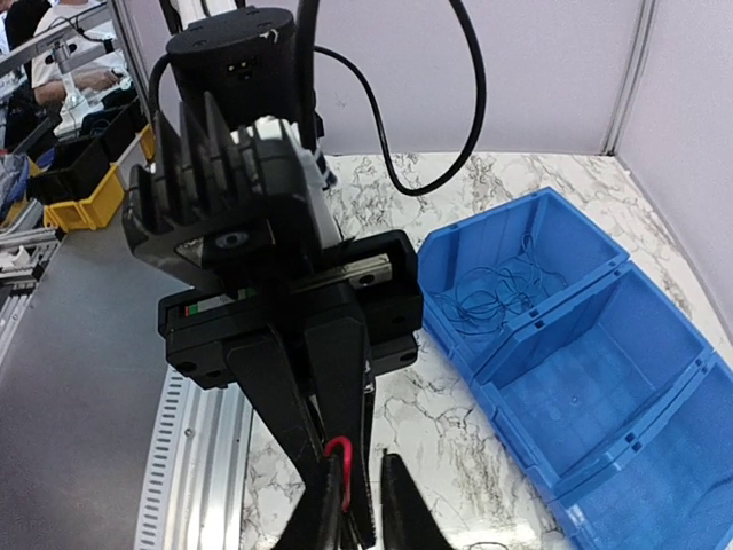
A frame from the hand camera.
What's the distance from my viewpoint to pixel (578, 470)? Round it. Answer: ~11 in
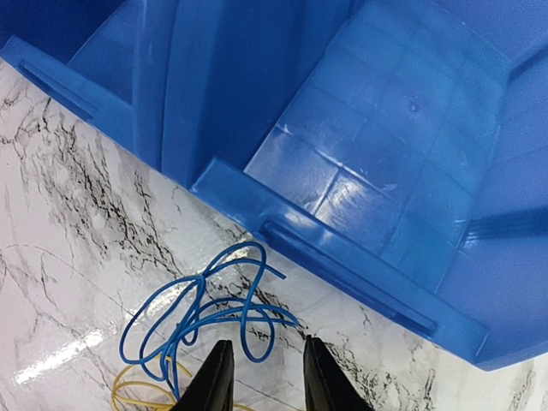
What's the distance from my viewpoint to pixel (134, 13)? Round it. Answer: ~7 in
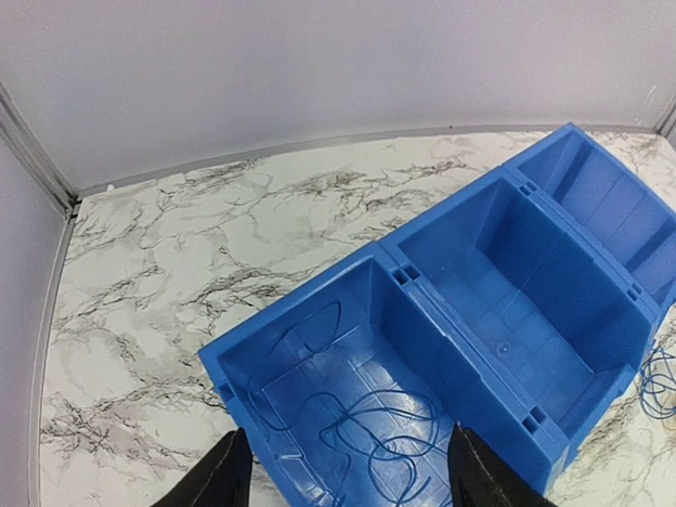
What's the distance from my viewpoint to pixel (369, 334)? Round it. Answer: ~14 in
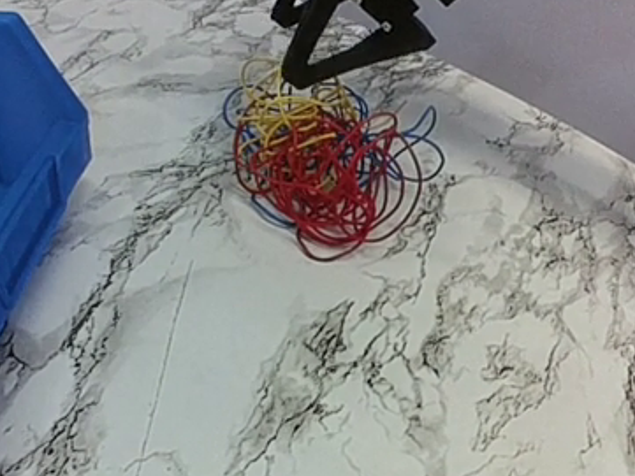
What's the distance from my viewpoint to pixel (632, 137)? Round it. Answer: ~20 in
